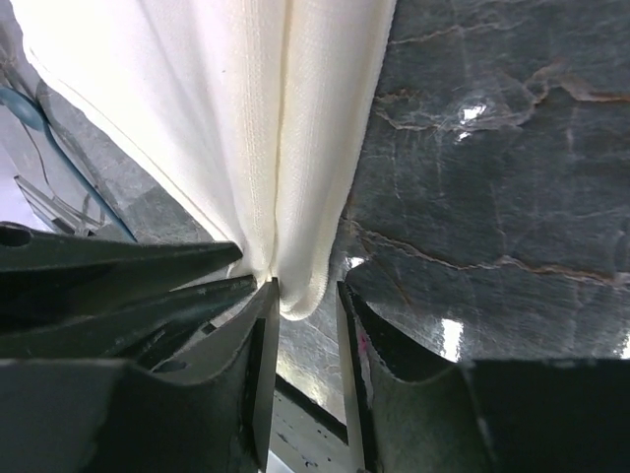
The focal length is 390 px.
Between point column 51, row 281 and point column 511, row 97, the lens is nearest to point column 511, row 97.
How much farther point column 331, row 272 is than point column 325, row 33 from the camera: 58 mm.
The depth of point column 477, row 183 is 92 mm.
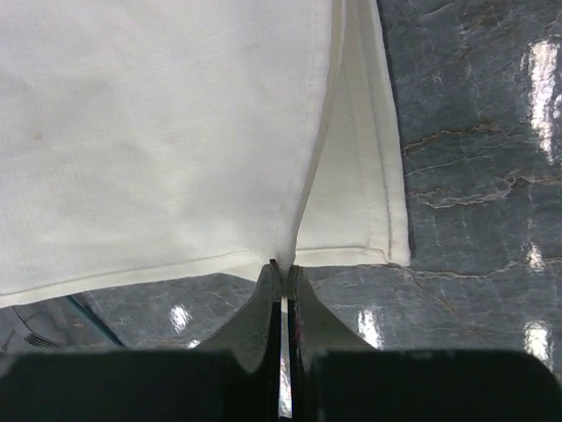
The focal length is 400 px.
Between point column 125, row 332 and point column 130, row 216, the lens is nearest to point column 130, row 216.
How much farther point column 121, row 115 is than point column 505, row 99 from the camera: 50 mm.
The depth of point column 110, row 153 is 215 mm.
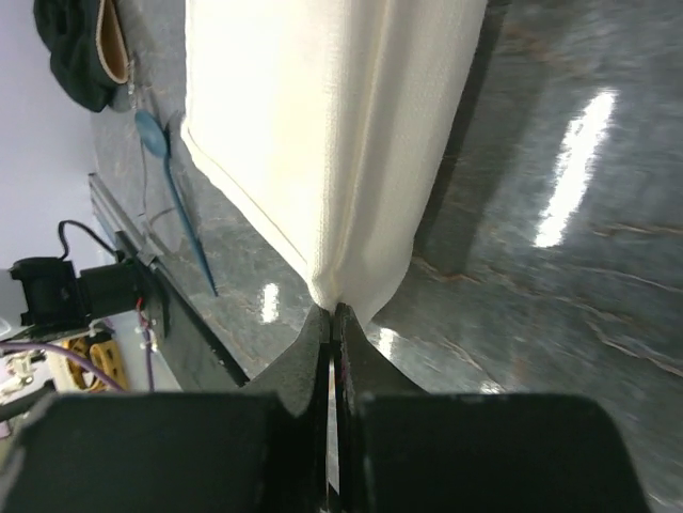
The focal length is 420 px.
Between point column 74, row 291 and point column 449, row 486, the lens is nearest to point column 449, row 486.
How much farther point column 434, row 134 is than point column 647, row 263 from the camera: 23 mm.
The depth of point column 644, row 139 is 98 mm.
